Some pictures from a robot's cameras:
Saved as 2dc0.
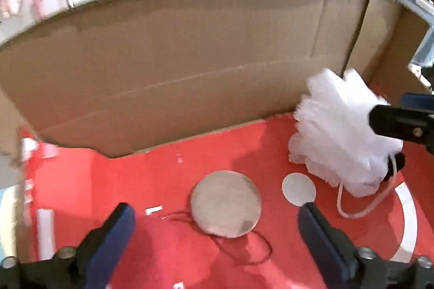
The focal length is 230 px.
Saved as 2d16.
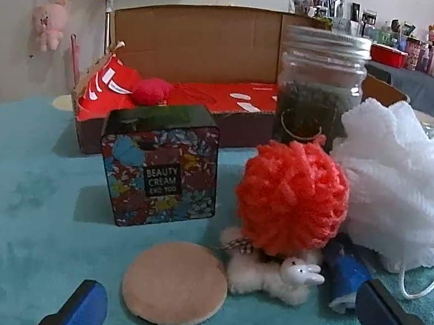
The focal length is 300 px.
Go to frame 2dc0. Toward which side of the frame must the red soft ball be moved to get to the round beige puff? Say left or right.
right

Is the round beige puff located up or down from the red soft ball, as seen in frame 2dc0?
up

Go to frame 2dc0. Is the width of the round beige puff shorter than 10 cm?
yes

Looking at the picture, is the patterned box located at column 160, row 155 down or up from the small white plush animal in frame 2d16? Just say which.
up

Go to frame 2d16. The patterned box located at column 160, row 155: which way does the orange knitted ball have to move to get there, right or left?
left

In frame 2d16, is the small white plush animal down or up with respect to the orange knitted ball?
down

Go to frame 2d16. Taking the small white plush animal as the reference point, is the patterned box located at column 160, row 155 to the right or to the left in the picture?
left

